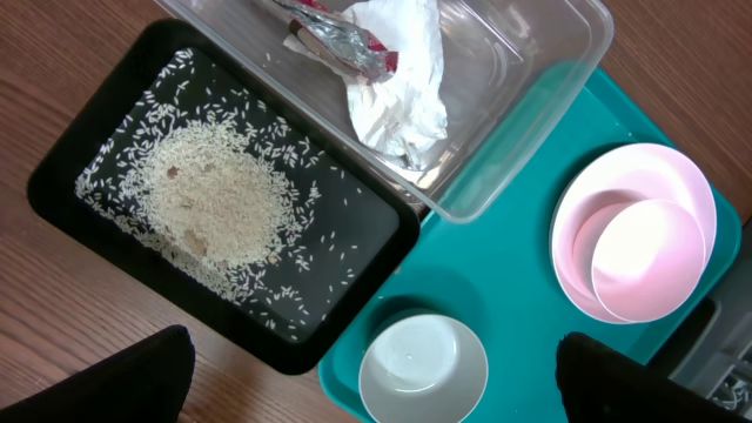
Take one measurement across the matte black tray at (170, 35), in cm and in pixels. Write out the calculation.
Actual size ≈ 29.5 cm
Edges: (90, 100), (357, 311)
Size in the image = sqrt((357 - 90)^2 + (311 - 100)^2) = 340 px
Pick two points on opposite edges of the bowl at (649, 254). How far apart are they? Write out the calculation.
Actual size ≈ 12.8 cm
Edges: (648, 200), (648, 321)
Size in the image = 321 - 200 = 121 px
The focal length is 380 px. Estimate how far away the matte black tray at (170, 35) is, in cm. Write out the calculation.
Distance from the camera = focal length * actual size / size in the image = 380 * 29.5 / 340 = 33.0 cm
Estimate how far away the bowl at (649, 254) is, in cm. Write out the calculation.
Distance from the camera = focal length * actual size / size in the image = 380 * 12.8 / 121 = 40.2 cm
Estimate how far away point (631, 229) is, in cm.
39.9
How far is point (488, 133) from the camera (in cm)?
35.7
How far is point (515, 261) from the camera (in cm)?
39.1
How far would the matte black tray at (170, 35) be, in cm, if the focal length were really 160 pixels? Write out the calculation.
Distance from the camera = focal length * actual size / size in the image = 160 * 29.5 / 340 = 13.9 cm
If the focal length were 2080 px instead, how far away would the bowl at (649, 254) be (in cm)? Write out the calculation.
Distance from the camera = focal length * actual size / size in the image = 2080 * 12.8 / 121 = 220.0 cm
